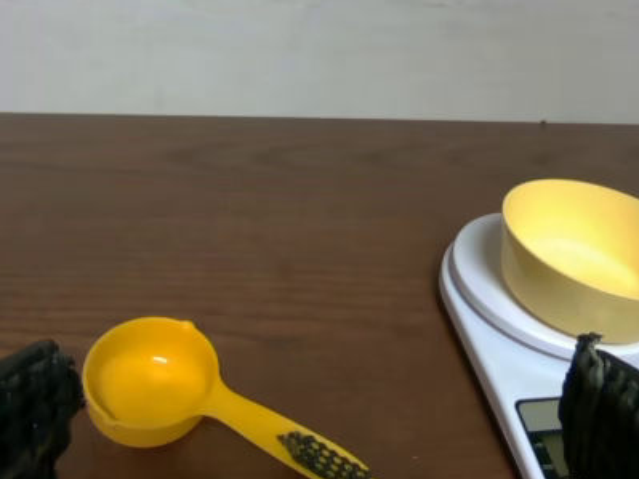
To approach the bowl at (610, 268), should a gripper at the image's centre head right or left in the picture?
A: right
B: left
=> A: right
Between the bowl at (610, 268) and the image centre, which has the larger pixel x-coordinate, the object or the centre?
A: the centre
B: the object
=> B: the object
